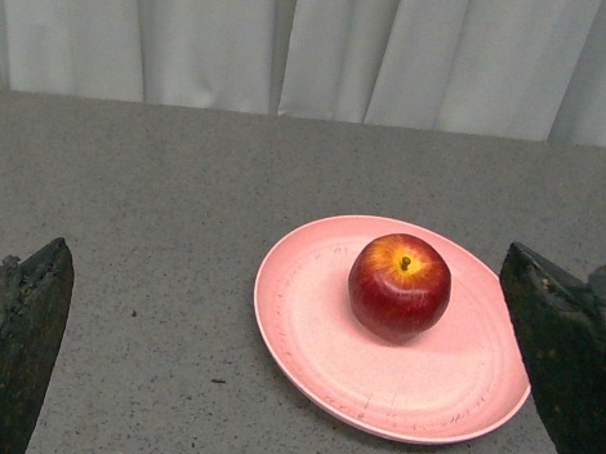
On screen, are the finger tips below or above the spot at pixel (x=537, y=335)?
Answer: above
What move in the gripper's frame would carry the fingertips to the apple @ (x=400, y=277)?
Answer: right: 4.6 inches, down: 8.1 inches, forward: 8.6 inches
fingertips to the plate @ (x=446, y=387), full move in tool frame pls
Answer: right: 6.0 inches, down: 10.9 inches, forward: 6.8 inches
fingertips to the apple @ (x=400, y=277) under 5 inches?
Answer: no
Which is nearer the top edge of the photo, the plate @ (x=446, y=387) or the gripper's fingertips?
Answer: the gripper's fingertips
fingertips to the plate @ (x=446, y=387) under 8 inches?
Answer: no
